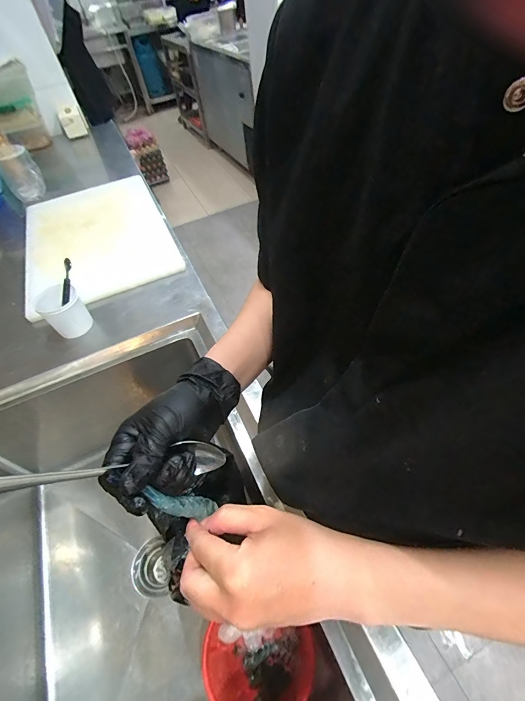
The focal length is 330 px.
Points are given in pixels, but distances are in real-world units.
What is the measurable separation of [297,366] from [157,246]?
39.95 inches

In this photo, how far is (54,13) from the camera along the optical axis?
58.69 inches

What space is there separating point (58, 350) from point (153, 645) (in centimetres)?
63.1

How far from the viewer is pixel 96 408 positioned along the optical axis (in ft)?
2.557

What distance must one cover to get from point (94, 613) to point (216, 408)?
0.693 m

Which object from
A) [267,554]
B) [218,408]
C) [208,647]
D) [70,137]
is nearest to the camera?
[267,554]

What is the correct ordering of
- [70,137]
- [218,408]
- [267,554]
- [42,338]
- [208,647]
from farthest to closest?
[70,137] > [42,338] > [208,647] > [218,408] > [267,554]

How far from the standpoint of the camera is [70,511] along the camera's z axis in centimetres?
81.3

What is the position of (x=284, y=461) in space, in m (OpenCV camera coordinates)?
(0.020, 0.104, 0.310)

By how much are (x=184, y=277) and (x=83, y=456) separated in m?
0.548

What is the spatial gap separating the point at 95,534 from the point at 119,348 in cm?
44.6

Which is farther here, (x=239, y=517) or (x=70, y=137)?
(x=70, y=137)

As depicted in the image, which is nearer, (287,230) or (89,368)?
(287,230)

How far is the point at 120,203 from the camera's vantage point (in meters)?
1.108

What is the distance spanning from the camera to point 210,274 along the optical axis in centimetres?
205.8

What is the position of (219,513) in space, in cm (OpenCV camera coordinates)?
(-3.5, 13.3, 27.0)

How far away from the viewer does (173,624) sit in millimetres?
663

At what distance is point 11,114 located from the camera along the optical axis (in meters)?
1.402

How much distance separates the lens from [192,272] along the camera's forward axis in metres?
0.873

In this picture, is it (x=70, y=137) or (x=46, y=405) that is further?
(x=70, y=137)

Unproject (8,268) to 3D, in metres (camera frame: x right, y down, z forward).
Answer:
(-0.971, -0.313, 1.263)

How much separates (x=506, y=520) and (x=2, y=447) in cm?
89.2

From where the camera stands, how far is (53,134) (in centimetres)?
158.8
